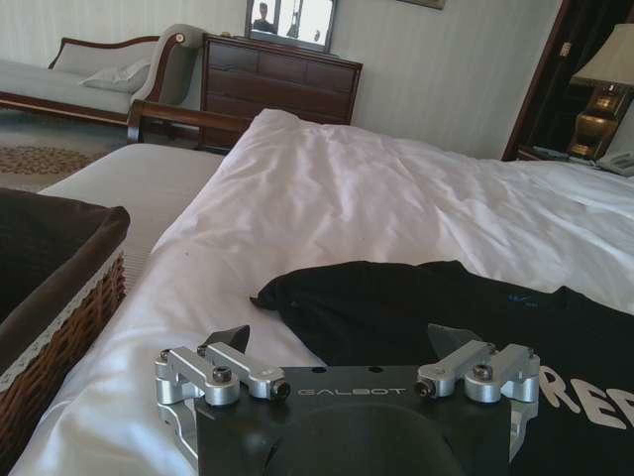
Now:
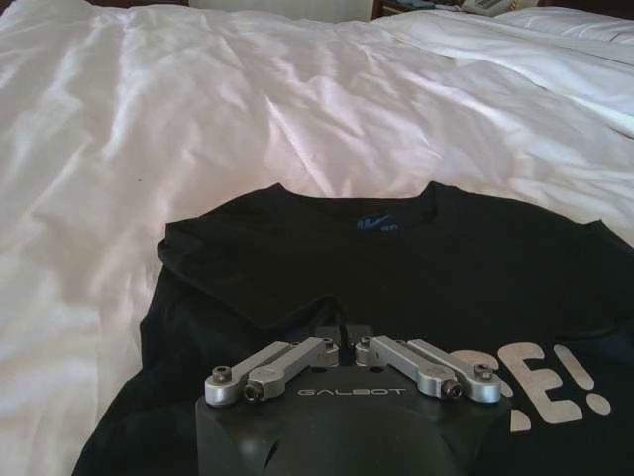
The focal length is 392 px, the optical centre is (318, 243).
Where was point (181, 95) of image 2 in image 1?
[380, 193]
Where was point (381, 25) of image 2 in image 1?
[519, 167]
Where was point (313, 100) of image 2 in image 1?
[469, 215]
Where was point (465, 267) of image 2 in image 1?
[585, 340]
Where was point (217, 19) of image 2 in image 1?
[388, 142]
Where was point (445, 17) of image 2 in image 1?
[579, 171]
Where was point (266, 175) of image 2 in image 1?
[439, 255]
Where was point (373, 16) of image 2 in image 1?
[506, 157]
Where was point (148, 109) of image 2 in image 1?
[361, 198]
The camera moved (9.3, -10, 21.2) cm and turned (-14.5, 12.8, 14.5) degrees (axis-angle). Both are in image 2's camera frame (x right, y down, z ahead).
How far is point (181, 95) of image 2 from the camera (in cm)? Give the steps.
In image 1: (380, 193)
Lens distortion: small
With the camera's turn undone = (380, 193) rotated by (14.5, -12.8, -14.5) degrees = (265, 84)
Parallax in x = 265 - 181 = 84 px
Pixels from centre = 265 - 318 = -53 px
Depth = (focal length * move right - pixels from centre * move ahead) / parallax = (392 * 9.3 - (-53) * 21.2) / 84 = (3645.6 - (-1123.6)) / 84 = 4769.2 / 84 = 56.8 cm
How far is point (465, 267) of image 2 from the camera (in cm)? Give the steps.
In image 1: (585, 340)
Lens distortion: small
With the camera's turn undone = (585, 340) rotated by (14.5, -12.8, -14.5) degrees = (472, 184)
Parallax in y = 184 - 267 = -83 px
Pixels from centre = 184 - 243 = -59 px
Depth = (focal length * move down - pixels from centre * move ahead) / parallax = (392 * (-10) - (-59) * 21.2) / (-83) = (-3920 - (-1250.8)) / (-83) = -2669.2 / (-83) = 32.2 cm
